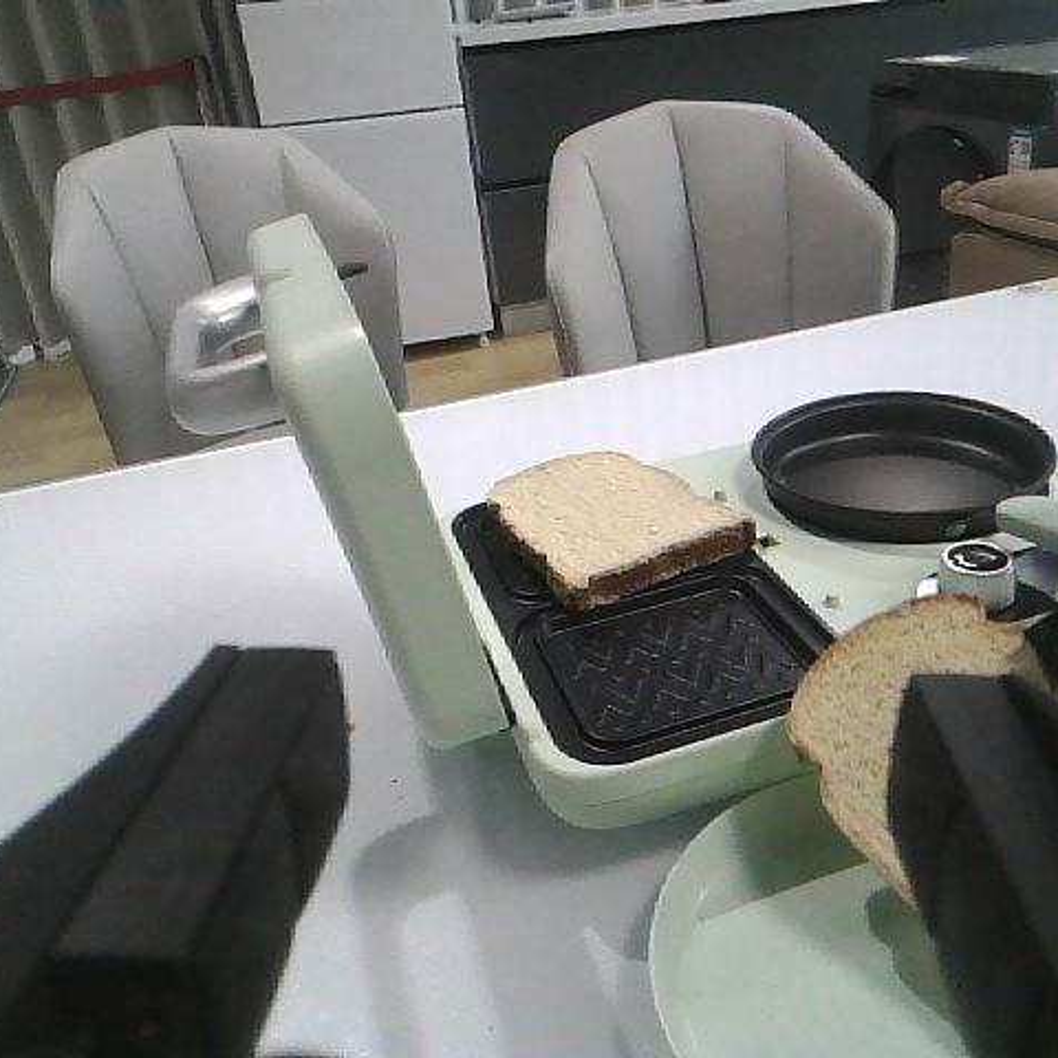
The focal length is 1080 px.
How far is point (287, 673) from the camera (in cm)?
9.8
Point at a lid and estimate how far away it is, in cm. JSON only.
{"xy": [327, 380], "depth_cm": 32.7}
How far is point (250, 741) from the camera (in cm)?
8.8
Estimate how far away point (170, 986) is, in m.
0.067
